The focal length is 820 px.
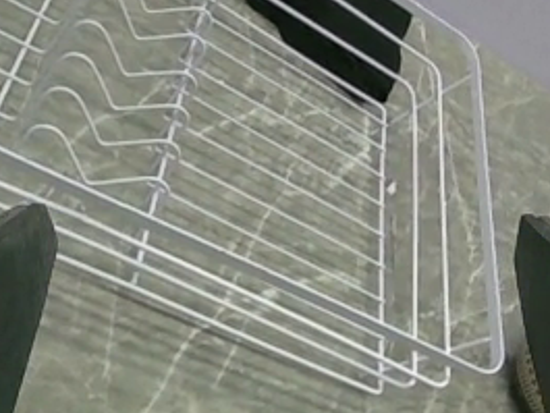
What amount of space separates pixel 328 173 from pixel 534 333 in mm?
534

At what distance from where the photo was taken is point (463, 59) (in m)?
0.891

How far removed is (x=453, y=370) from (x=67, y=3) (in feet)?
1.332

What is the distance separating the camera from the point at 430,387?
626 millimetres

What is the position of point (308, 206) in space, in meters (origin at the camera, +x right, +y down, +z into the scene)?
(0.026, -0.001, 0.638)

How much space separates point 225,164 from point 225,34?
0.131 m

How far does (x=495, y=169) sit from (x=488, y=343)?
0.208m

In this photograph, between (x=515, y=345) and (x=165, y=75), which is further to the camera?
(x=515, y=345)

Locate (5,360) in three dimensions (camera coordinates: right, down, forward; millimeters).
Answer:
(-43, 24, 133)

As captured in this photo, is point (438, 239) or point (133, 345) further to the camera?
point (438, 239)

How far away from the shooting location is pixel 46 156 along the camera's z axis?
0.519 metres

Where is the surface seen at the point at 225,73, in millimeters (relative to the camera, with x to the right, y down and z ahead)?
(-40, -108, 653)

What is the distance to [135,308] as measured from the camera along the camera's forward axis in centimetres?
50.8

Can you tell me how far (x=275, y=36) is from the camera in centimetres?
71.0

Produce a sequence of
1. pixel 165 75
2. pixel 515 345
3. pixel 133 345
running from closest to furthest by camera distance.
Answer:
pixel 133 345 → pixel 165 75 → pixel 515 345

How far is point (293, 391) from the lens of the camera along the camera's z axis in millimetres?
550

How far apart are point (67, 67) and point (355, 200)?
0.255m

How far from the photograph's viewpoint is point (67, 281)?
1.607 feet

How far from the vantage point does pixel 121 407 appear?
475 mm

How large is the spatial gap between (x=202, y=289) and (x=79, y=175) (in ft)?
0.356

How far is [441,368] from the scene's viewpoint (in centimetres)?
64.1

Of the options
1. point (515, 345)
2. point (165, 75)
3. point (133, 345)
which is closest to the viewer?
point (133, 345)
